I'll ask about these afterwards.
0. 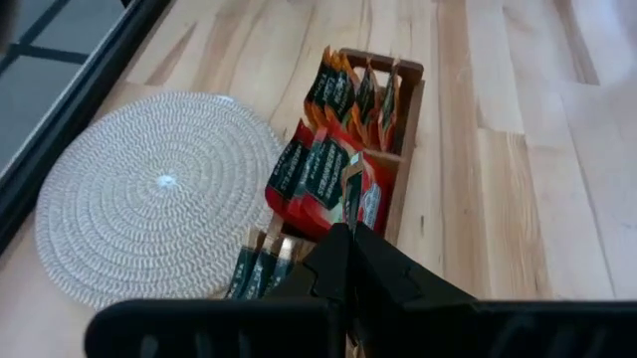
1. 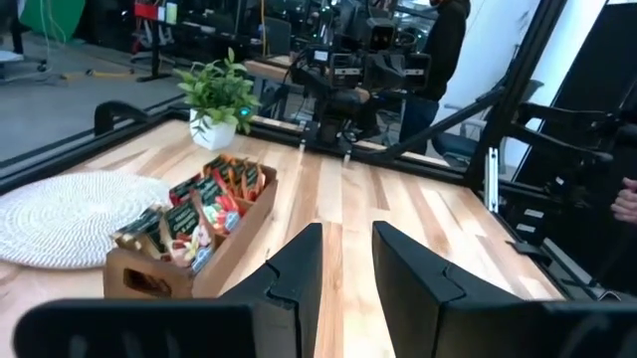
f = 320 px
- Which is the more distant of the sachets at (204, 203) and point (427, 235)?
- point (427, 235)
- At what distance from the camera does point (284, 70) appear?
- 195.3 cm
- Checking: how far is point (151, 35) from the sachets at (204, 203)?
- 466.2 cm
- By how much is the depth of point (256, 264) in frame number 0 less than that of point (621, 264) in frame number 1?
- 195.4 cm
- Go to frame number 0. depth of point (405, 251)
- 24.3 cm
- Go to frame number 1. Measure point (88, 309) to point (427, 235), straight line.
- 53.2 cm
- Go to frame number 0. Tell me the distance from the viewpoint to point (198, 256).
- 23.1 cm
